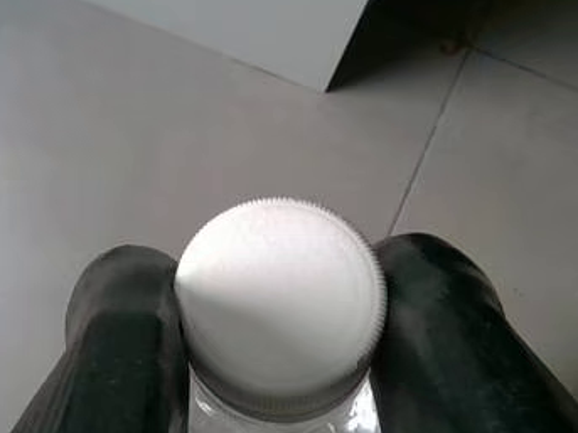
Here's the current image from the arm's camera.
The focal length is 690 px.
- I want to know how far point <533, 137> is from the camera. In inches, please.
- 25.9 in
- Kindly provide the distance between point <533, 137> and point <90, 113>. In inches, please.
- 16.5 in
- From this vantage point, how far off is point <268, 34> (inches)?
- 19.8 in
- I want to know how far point <91, 169> is from the camera. In inches, please.
- 25.8 in
